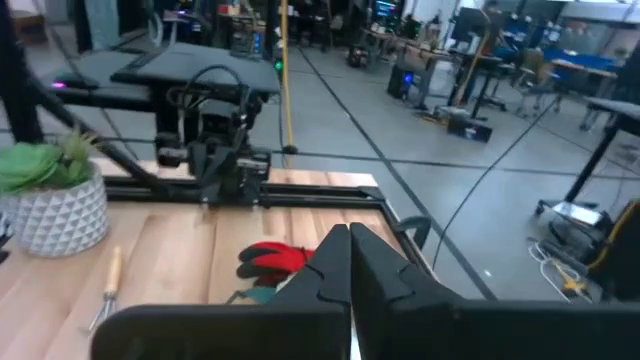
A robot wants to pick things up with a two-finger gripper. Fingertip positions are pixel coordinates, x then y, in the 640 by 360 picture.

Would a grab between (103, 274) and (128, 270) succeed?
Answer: Yes

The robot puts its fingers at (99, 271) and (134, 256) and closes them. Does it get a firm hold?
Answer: Yes

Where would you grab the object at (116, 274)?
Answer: [[102, 277], [127, 274]]

